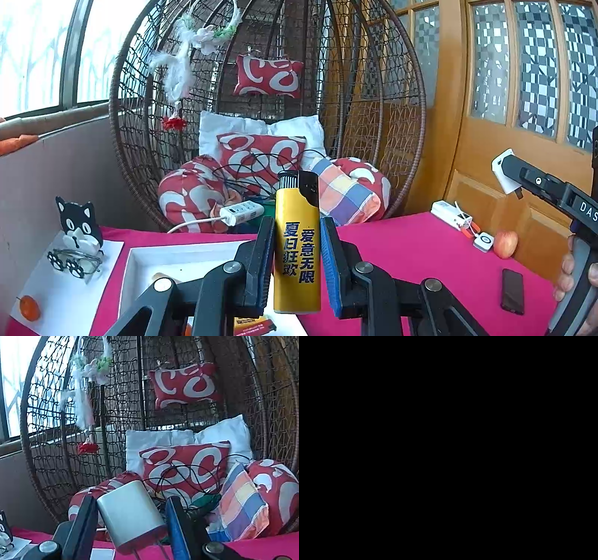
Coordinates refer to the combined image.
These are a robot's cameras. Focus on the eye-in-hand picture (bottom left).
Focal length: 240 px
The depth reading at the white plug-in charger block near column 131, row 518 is 10.7 cm.
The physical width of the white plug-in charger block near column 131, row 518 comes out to 2.6 cm.
